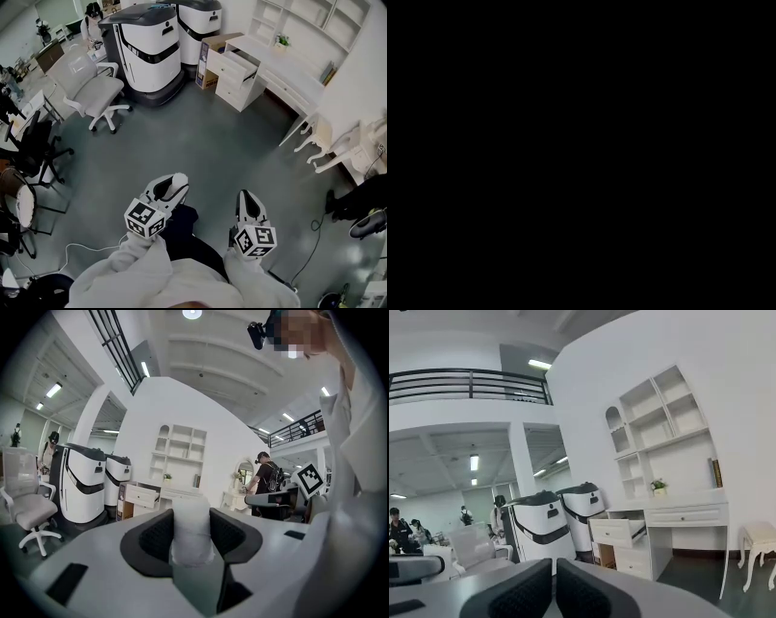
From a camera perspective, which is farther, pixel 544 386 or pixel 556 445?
pixel 556 445

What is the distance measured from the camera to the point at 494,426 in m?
2.16

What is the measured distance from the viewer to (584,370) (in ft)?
7.46

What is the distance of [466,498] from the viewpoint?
465.9 cm

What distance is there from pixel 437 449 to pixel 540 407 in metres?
2.46

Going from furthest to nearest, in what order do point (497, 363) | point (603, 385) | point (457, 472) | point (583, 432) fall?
point (457, 472) > point (497, 363) > point (583, 432) > point (603, 385)

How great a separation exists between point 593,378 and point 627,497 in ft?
5.88

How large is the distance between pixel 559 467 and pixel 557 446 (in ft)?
2.65

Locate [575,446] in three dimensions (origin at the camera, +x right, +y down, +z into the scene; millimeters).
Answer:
(-124, -307, 2594)

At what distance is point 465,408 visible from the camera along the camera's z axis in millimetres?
1782

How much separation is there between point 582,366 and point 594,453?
149.6cm

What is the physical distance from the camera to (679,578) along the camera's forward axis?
996mm

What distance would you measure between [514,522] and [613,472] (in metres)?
1.43

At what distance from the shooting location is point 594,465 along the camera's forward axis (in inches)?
90.13

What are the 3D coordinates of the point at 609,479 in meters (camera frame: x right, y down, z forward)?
(0.383, 0.215, 2.105)

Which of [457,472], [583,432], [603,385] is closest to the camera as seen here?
[603,385]

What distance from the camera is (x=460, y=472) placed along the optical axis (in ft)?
12.86

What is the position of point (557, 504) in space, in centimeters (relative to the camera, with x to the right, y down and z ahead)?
(-26.1, 43.6, 151.4)

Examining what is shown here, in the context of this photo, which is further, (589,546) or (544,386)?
(544,386)

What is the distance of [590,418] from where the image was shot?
228.4 cm

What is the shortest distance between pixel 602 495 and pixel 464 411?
2.49 m

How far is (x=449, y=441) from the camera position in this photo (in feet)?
7.63

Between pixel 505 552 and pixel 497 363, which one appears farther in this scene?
pixel 497 363
